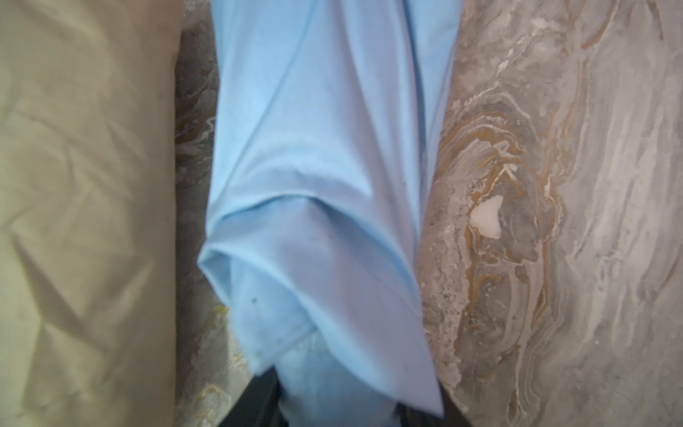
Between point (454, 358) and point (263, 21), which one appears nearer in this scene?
point (263, 21)

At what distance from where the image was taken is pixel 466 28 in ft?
0.407

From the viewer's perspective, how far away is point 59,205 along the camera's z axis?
67 mm

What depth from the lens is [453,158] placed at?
0.404ft

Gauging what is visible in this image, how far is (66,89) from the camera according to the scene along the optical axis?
0.228 feet

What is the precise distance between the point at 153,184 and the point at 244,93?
0.160 ft

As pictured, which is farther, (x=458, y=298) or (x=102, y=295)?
(x=458, y=298)

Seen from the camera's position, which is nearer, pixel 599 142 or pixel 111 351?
pixel 111 351

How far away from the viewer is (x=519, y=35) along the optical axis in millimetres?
127

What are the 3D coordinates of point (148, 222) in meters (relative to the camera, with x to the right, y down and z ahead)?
(-0.068, 0.004, 0.084)

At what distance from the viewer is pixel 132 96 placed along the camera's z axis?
0.080m

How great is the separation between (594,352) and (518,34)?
0.166 metres

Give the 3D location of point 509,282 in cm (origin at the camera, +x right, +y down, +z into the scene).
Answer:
(8.8, 3.6, 12.5)

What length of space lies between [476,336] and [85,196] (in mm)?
167

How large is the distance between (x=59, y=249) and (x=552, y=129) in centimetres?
20.9

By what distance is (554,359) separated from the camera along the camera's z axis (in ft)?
0.419

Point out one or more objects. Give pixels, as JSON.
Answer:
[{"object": "light blue umbrella", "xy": [333, 384]}]

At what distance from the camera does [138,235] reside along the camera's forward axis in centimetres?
8.1
